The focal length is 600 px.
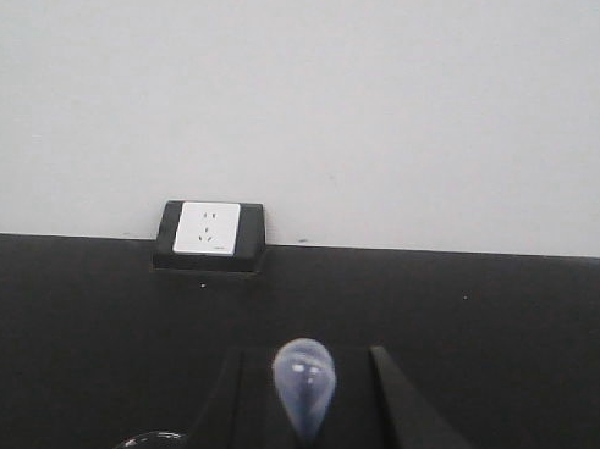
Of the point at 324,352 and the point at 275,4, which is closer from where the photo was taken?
the point at 324,352

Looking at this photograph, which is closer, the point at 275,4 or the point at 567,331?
the point at 567,331

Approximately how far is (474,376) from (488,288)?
0.613 ft

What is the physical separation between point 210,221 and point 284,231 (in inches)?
4.37

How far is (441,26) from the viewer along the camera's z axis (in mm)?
758

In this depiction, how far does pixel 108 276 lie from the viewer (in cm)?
82.3

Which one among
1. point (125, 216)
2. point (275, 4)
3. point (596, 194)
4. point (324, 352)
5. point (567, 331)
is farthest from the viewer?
point (125, 216)

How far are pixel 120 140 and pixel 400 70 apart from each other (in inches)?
15.85

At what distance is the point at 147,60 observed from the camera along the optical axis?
32.09 inches

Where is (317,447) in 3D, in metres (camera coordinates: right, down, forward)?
(0.003, 0.034, 0.091)

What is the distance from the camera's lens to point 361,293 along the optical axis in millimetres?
774

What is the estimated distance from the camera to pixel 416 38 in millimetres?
767

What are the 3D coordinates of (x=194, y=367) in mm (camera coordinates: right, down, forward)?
(-111, 153, 640)

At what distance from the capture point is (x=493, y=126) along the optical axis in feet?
2.63

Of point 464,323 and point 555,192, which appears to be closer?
point 464,323

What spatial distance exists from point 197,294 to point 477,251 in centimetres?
40.6

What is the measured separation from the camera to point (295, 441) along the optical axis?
0.296 ft

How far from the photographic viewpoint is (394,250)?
34.79 inches

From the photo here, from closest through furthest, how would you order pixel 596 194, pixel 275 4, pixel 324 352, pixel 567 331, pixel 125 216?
pixel 324 352 → pixel 567 331 → pixel 275 4 → pixel 596 194 → pixel 125 216

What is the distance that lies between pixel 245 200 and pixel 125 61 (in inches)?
9.83

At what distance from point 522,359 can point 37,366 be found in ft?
1.70

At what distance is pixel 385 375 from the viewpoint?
107 mm

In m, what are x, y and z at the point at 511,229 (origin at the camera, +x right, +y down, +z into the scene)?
(0.302, 0.008, 0.860)
